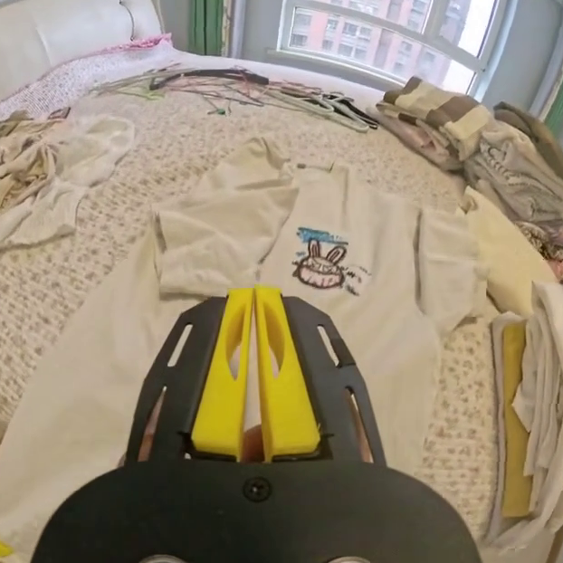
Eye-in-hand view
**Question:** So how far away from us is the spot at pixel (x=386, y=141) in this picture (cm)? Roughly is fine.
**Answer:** 72

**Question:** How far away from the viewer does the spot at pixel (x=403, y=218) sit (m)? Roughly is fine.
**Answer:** 0.43

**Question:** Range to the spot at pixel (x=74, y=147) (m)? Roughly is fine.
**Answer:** 0.36

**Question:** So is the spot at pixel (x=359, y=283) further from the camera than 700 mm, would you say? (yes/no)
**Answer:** No.

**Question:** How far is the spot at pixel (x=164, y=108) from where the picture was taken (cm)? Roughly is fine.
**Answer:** 66

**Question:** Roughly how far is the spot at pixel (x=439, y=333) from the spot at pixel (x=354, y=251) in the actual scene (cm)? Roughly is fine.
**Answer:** 17

